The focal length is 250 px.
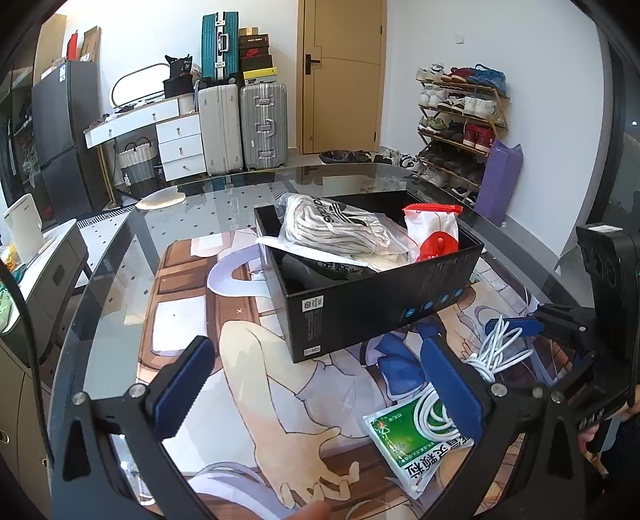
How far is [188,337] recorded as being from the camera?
184 mm

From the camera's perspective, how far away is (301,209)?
0.17 meters

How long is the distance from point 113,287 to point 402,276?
12.56 inches

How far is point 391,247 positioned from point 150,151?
6.655 ft

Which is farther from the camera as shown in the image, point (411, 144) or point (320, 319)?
point (411, 144)

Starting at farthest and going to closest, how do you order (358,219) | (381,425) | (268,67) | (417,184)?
(268,67) > (417,184) > (358,219) > (381,425)

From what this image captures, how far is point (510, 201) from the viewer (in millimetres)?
1215

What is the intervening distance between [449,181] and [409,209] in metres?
1.84

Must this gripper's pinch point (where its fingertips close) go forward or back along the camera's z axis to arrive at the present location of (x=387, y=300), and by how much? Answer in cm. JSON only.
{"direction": "forward", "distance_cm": 3.6}

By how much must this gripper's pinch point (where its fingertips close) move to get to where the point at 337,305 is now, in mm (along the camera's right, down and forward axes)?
(12, -12, 18)

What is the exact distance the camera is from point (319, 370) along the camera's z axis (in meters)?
0.17

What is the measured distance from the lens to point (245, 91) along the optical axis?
1375 millimetres

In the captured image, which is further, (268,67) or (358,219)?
(268,67)

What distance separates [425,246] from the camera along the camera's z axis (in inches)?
7.44

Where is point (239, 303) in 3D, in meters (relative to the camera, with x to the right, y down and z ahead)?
(-0.073, 0.034, 0.219)

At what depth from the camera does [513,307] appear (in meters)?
0.22

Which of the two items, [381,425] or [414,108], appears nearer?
[381,425]

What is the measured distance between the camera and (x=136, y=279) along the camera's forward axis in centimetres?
24.1

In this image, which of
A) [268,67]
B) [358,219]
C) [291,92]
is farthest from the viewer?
[291,92]

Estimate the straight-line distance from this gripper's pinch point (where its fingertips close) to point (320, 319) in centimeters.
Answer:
2.0

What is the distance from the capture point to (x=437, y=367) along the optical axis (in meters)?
0.09

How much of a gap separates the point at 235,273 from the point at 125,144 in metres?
2.27

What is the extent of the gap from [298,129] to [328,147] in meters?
0.39

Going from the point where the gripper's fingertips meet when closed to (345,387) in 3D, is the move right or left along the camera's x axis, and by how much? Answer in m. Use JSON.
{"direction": "right", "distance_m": 0.020}

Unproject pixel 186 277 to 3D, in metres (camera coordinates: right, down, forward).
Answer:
(-0.146, 0.011, 0.244)

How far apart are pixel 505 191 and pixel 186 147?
2197 millimetres

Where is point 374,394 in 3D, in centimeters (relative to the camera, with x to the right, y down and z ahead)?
(4.0, 9.1, 15.5)
